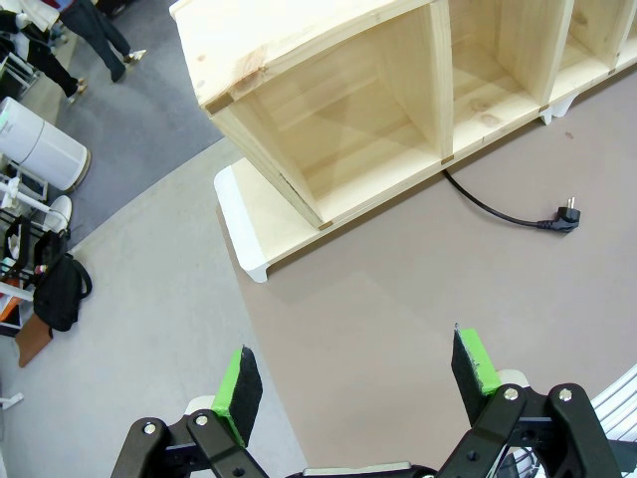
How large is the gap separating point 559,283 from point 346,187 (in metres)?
0.331

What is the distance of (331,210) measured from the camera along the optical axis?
0.485 metres

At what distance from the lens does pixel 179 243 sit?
5.367 ft

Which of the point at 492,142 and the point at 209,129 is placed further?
the point at 209,129

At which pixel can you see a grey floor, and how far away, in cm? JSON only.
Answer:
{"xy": [148, 129], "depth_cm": 198.3}

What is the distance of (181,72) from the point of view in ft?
6.768

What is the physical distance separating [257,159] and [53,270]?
2172 mm

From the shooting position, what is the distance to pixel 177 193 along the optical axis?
1737 millimetres

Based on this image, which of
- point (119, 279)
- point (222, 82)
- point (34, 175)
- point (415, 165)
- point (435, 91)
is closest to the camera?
point (222, 82)

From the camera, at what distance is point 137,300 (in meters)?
1.630

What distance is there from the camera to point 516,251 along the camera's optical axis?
0.455 m

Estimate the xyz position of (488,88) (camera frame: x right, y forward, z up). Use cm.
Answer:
(25.6, 46.7, 23.5)

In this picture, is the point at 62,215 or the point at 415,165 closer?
the point at 415,165

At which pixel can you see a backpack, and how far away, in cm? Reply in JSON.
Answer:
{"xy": [58, 291], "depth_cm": 175.2}

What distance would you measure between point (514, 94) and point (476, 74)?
68mm

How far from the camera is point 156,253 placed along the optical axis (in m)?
1.669

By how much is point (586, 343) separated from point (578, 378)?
51mm

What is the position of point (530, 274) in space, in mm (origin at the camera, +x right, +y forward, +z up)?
(295, 440, -41)

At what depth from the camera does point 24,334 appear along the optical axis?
1.889 metres
